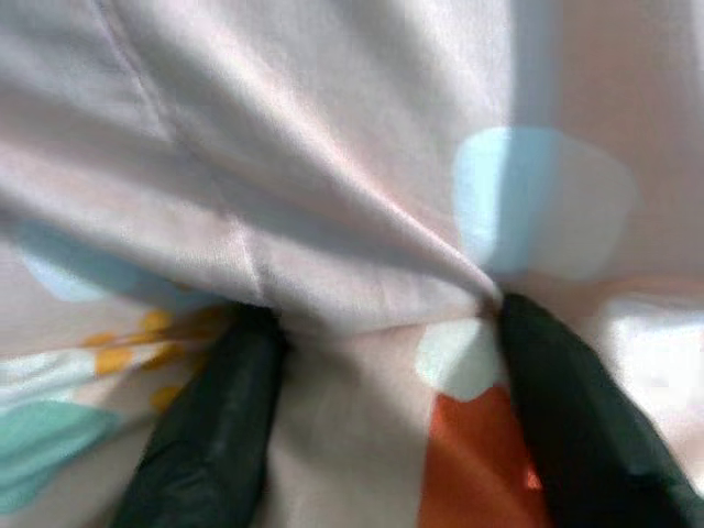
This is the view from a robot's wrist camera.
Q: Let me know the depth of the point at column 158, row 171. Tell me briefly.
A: Maybe 7.1 cm.
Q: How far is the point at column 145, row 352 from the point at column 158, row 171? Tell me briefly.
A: About 4.0 cm, straight-line.
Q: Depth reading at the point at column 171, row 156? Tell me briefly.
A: 6.9 cm or so.
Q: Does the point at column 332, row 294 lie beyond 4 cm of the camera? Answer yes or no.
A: Yes.
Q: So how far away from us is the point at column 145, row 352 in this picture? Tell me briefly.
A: About 9.1 cm from the camera.
